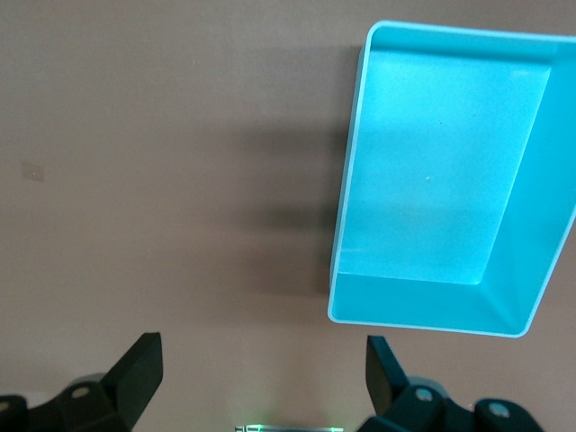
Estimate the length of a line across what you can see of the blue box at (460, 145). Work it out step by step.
Actual size ≈ 32.0 cm
Endpoints: (445, 330), (471, 30)
Size in pixels = √((471 - 445)² + (330 - 30)²) = 301 px
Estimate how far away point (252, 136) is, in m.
0.44
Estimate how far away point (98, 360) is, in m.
0.58
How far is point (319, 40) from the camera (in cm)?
39.8
